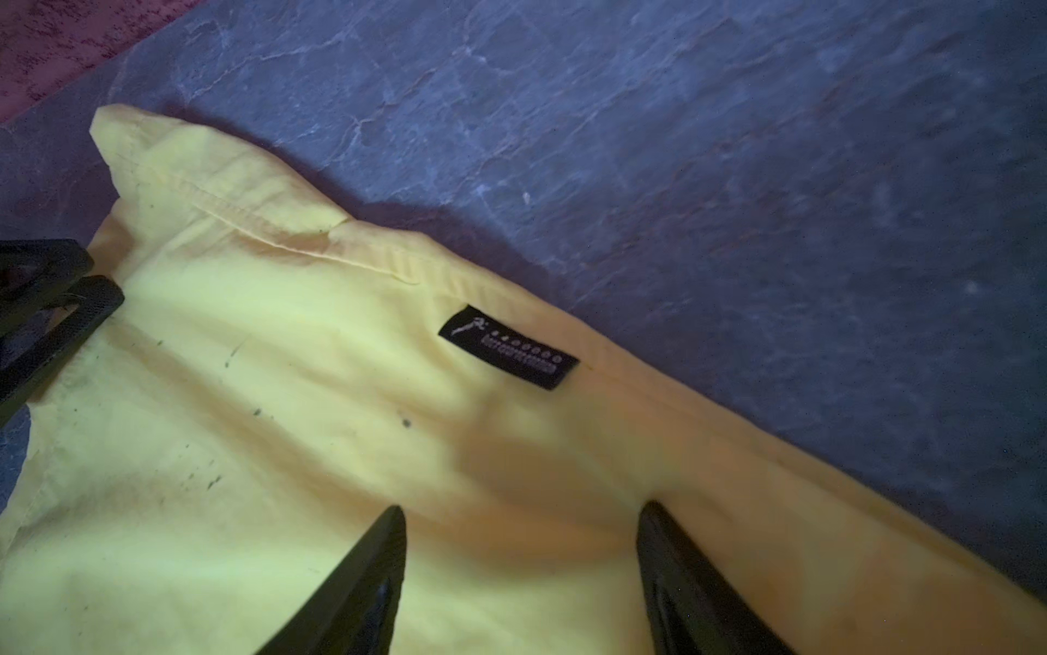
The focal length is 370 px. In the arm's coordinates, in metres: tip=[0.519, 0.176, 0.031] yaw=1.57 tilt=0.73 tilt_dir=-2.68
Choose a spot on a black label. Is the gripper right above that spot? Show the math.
Black label: at (507, 347)
Spot straight below the gripper: (528, 513)
Gap right in the image ~ -0.003 m
Gap up in the image ~ 0.044 m
Image right, in the arm's axes = (cos(yaw), sin(yaw)) = (cos(1.57), sin(1.57)) = (0.001, 1.000)
Image up, in the arm's axes = (-sin(yaw), cos(yaw)) = (-1.000, 0.001)
Move = gap right * image right + gap up * image up = -0.003 * (0.001, 1.000) + 0.044 * (-1.000, 0.001) = (-0.044, -0.003) m
Goal = tip + move = (0.519, 0.176) + (-0.044, -0.003) = (0.475, 0.173) m
Length of the move = sqrt((-0.044)**2 + (-0.003)**2) = 0.044 m
Lined up (within 0.02 m)? 0.044 >= 0.02, so no
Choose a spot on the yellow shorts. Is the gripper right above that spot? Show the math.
Yellow shorts: at (284, 397)
Spot straight below the gripper: (528, 513)
Gap right in the image ~ -0.087 m
Gap up in the image ~ 0.030 m
Image right, in the arm's axes = (cos(yaw), sin(yaw)) = (cos(1.57), sin(1.57)) = (0.001, 1.000)
Image up, in the arm's axes = (-sin(yaw), cos(yaw)) = (-1.000, 0.001)
Move = gap right * image right + gap up * image up = -0.087 * (0.001, 1.000) + 0.030 * (-1.000, 0.001) = (-0.030, -0.087) m
Goal = tip + move = (0.519, 0.176) + (-0.030, -0.087) = (0.489, 0.089) m
Length of the move = sqrt((-0.030)**2 + (-0.087)**2) = 0.092 m
Lined up (within 0.02 m)? 0.092 >= 0.02, so no
